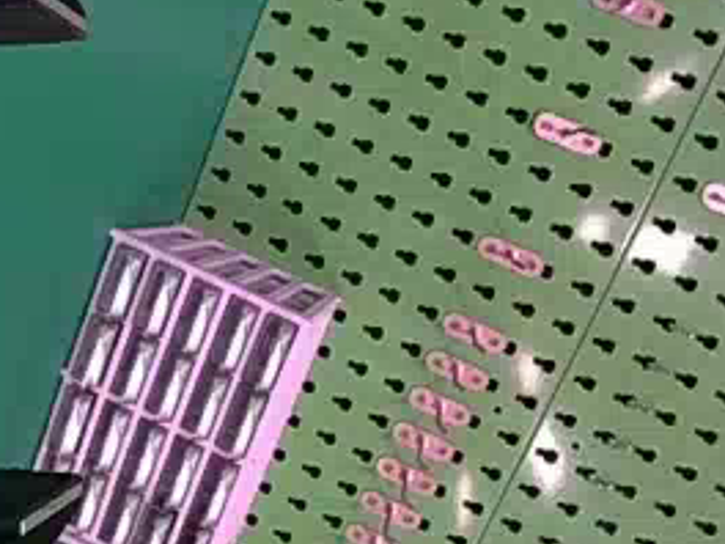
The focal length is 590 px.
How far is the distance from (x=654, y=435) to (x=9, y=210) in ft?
2.269

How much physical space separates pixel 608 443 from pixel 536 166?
1.108 ft

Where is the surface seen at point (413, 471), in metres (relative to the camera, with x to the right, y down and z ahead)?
(0.063, 0.245, 0.737)

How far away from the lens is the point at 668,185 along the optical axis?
2.127ft

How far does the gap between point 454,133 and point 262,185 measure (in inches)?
9.59

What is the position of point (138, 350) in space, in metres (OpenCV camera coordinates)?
(-0.226, 0.079, 0.602)

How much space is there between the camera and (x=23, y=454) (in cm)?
60.9

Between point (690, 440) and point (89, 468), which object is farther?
point (690, 440)

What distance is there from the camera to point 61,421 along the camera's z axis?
2.042 feet

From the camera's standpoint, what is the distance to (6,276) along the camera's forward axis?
46.7cm

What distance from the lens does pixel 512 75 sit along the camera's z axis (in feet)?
2.159

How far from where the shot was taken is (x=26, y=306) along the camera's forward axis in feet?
1.665

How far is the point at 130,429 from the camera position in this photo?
612mm

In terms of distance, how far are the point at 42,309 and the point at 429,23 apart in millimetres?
499

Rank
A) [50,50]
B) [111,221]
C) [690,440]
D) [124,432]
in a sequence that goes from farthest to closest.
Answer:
[690,440] > [124,432] > [111,221] > [50,50]

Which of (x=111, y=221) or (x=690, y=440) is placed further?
(x=690, y=440)

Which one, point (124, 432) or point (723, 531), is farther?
point (723, 531)

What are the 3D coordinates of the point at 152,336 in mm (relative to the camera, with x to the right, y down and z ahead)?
(-209, 64, 594)

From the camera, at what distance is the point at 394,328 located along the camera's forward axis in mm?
716

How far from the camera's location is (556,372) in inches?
27.33

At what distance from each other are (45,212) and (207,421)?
25.4 centimetres

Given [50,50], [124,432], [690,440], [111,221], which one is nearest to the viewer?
[50,50]

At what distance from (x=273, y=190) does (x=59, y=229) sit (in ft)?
0.878
